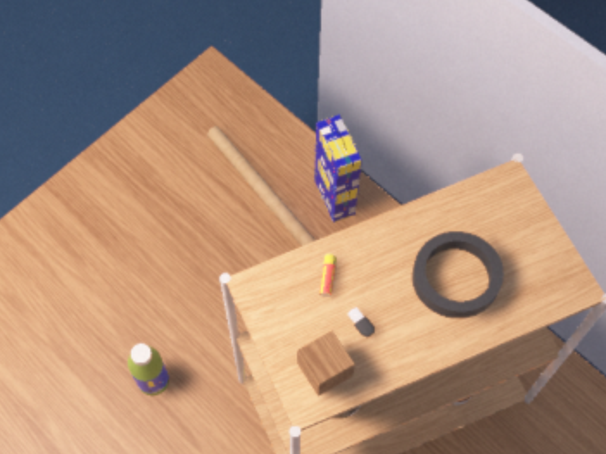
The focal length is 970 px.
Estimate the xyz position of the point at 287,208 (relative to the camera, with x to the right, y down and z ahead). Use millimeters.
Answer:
(-27, -32, 1665)

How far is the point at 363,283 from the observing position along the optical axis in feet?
3.835

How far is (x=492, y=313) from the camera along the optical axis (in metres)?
1.154

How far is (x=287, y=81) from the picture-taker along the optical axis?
103.04 inches

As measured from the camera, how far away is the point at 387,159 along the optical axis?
2356 mm

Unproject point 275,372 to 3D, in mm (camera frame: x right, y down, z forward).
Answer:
(-32, 168, 1120)

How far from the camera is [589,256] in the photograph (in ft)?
6.508

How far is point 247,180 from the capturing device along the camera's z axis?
5.545ft

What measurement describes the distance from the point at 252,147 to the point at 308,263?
598 millimetres

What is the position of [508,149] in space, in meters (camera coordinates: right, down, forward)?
(0.394, -0.149, 1.938)

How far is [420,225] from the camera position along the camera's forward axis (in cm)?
120.3

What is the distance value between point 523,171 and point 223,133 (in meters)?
0.650

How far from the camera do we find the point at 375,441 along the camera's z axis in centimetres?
150.0

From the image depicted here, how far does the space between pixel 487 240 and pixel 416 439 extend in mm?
439

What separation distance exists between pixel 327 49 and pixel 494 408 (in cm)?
99.0

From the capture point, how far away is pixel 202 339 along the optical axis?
1582 mm
